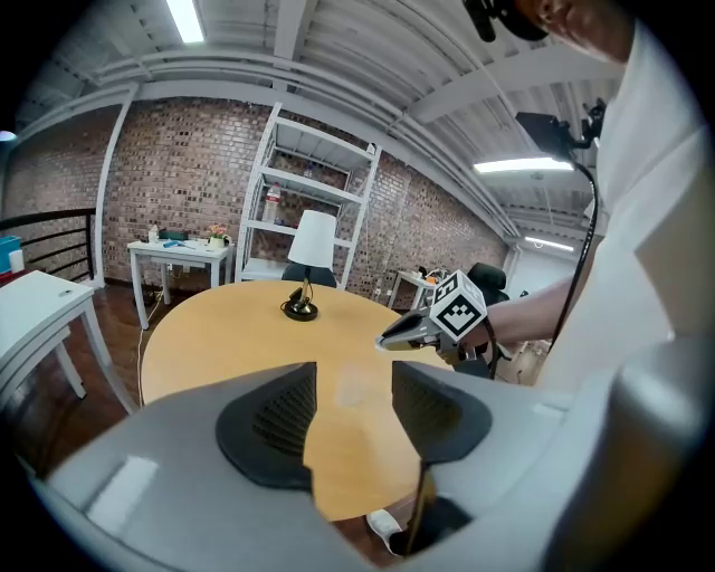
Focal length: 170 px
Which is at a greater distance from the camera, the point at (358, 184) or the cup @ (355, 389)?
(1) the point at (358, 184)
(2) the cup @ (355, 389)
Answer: 1
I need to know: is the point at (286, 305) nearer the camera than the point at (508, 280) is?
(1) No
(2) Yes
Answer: 2
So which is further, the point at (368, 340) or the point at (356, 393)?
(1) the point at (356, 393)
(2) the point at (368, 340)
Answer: 2
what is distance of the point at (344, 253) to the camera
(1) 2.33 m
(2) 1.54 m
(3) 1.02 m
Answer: 1
